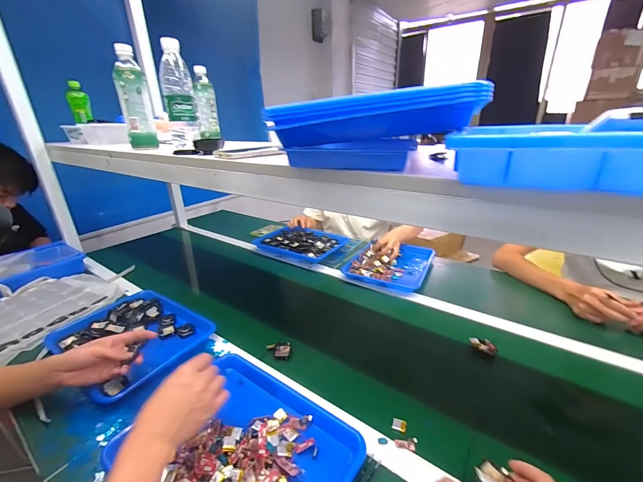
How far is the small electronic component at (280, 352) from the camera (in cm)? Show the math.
Opposite edges: (266, 349), (291, 349)
Physical size: about 5.7 cm
Apparent size = 291 - 266 = 25 px
Focal length: about 290 px
Depth = focal length * physical size / apparent size = 290 * 5.7 / 25 = 66.1 cm
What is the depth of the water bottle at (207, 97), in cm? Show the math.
Opposite edges: (200, 65), (210, 139)
Physical size: about 23.8 cm
Apparent size = sqrt((210 - 200)^2 + (139 - 65)^2) = 75 px
Depth = focal length * physical size / apparent size = 290 * 23.8 / 75 = 92.0 cm
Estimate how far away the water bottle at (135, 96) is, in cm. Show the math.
Opposite edges: (120, 42), (147, 149)
Physical size: about 26.0 cm
Apparent size = sqrt((147 - 120)^2 + (149 - 42)^2) = 110 px
Depth = focal length * physical size / apparent size = 290 * 26.0 / 110 = 68.5 cm
